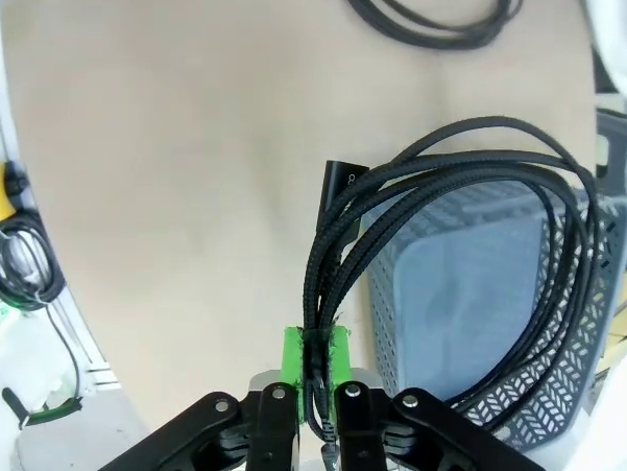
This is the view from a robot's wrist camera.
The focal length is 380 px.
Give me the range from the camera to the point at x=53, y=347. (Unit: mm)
483

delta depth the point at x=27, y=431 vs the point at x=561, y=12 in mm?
1177

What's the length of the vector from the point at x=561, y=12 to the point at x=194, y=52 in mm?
363

